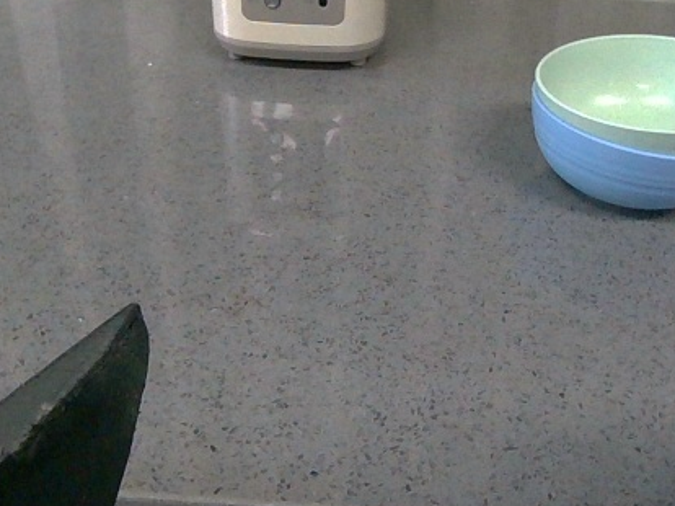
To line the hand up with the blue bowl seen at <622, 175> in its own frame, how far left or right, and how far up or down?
Right: 5.5 inches / down: 3.9 inches
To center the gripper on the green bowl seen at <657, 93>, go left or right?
Right
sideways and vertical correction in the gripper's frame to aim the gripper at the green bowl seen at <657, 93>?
Right: 7.9 inches / down: 3.7 inches
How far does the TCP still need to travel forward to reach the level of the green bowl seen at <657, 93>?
13.3 inches
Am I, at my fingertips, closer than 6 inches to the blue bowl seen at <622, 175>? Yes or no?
No
